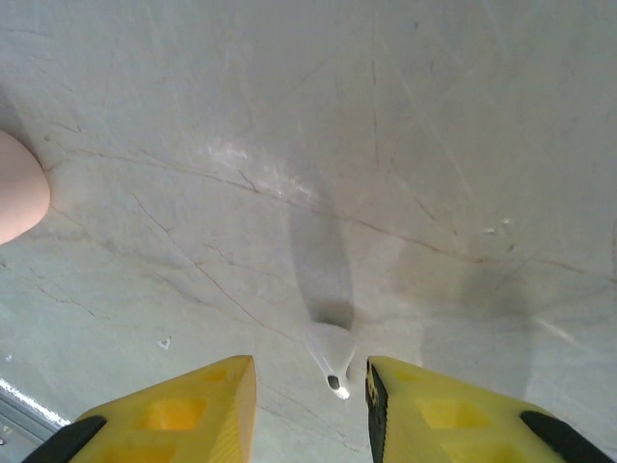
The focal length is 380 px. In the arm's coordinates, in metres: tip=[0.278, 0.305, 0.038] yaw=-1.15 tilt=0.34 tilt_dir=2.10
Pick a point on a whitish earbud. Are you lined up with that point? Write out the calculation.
Whitish earbud: at (333, 362)
Going straight down, the gripper lands at: (338, 309)
Error right in the image ≈ 0.001 m
Error up in the image ≈ -0.017 m
Image right, in the arm's axes = (cos(yaw), sin(yaw)) = (cos(-1.15), sin(-1.15)) = (0.408, -0.913)
Image up, in the arm's axes = (-sin(yaw), cos(yaw)) = (0.913, 0.408)
Move = error right × image right + error up × image up = 0.001 × (0.408, -0.913) + (-0.017) × (0.913, 0.408) = (-0.015, -0.008) m
Target = tip + move = (0.278, 0.305) + (-0.015, -0.008) = (0.263, 0.297) m
Length of the move = √((-0.015)² + (-0.008)²) = 0.017 m
Lined up (within 0.02 m)? 0.017 < 0.02, so yes
